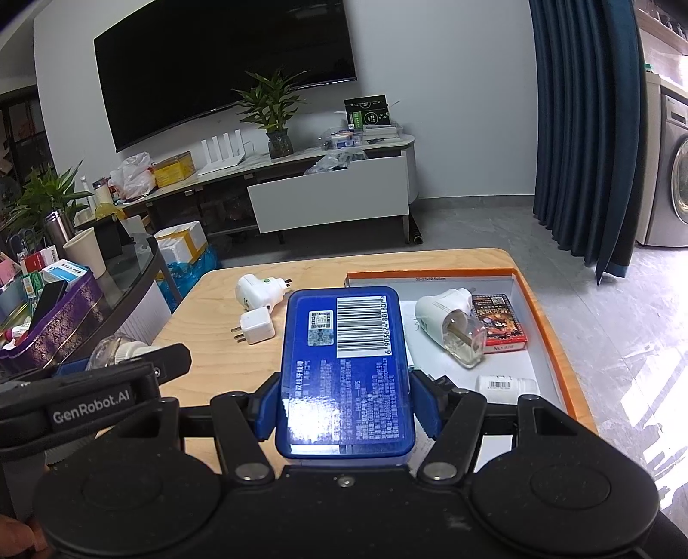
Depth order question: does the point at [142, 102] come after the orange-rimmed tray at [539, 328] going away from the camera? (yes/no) Yes
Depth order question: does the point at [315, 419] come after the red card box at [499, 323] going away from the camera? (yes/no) No
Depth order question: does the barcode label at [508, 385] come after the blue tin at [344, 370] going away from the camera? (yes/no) Yes
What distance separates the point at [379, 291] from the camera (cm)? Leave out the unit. 14.9
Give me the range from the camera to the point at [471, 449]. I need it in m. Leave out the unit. 0.064
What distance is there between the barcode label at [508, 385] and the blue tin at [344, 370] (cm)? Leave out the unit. 20.5
